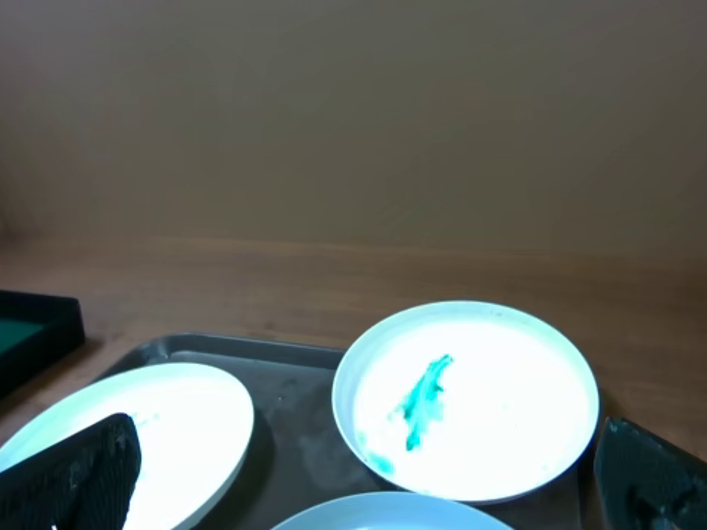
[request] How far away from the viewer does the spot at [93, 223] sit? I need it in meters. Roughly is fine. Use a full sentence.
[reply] The photo places the spot at [93, 223] at a depth of 0.85 metres.
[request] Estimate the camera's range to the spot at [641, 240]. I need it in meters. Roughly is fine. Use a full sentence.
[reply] In camera coordinates, the spot at [641, 240] has a depth of 0.54 metres.
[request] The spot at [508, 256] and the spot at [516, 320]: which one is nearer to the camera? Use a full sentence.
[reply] Between the spot at [508, 256] and the spot at [516, 320], the one that comes first in depth is the spot at [516, 320].
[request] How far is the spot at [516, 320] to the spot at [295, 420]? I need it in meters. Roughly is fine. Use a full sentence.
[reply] The vector from the spot at [516, 320] to the spot at [295, 420] has a length of 0.19 metres.
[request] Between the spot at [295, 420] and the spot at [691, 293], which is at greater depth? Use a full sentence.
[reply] Between the spot at [691, 293] and the spot at [295, 420], the one that lies farther from the camera is the spot at [691, 293].
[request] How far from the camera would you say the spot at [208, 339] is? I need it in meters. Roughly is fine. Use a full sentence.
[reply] Along the camera's viewing axis, the spot at [208, 339] is 0.47 metres out.
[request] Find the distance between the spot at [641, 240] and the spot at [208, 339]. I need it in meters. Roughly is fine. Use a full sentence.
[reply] The spot at [641, 240] and the spot at [208, 339] sit about 0.49 metres from each other.
